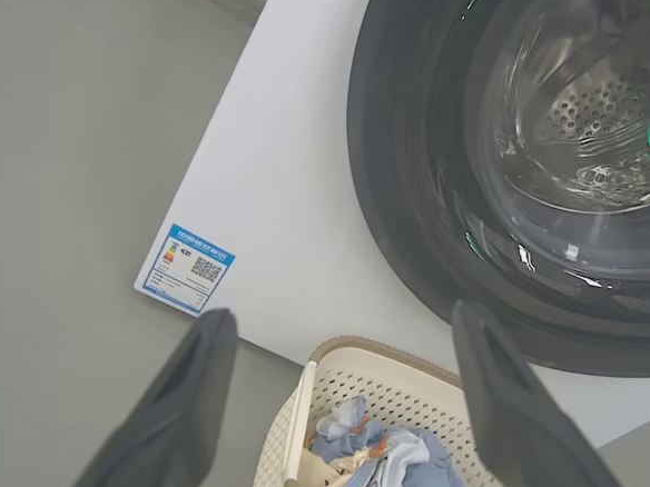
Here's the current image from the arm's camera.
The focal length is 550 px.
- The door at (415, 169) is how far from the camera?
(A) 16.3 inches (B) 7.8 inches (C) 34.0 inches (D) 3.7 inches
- A
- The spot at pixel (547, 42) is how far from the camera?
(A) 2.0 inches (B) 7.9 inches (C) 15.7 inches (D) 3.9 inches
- C
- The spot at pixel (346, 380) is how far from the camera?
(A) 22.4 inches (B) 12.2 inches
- A
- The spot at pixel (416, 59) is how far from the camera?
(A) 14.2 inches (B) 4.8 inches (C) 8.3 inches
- A
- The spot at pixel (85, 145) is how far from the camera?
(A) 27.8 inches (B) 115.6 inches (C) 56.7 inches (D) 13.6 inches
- A
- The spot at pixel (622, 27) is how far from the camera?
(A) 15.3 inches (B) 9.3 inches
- A
